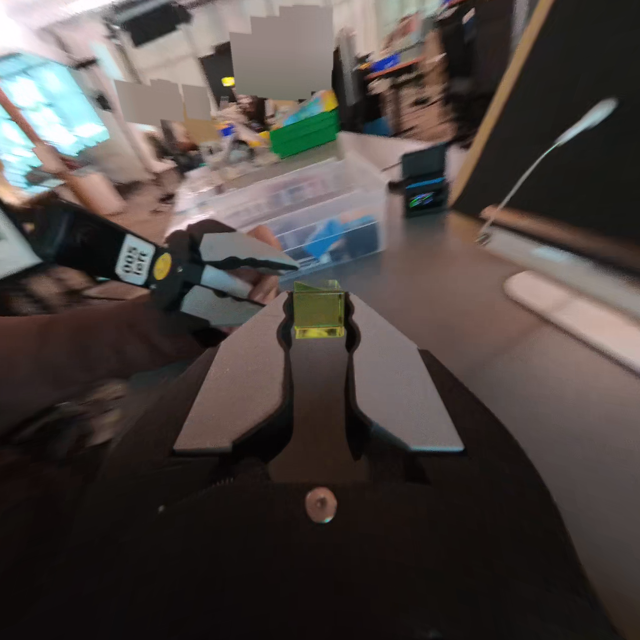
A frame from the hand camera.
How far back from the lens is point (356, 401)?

About 2.9 in.

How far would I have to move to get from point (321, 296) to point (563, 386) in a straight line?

About 8.6 in.

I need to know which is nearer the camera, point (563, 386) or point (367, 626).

Point (367, 626).

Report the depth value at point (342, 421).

About 9.3 in.

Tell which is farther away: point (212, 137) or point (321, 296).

Point (212, 137).

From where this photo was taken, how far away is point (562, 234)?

About 7.3 in.

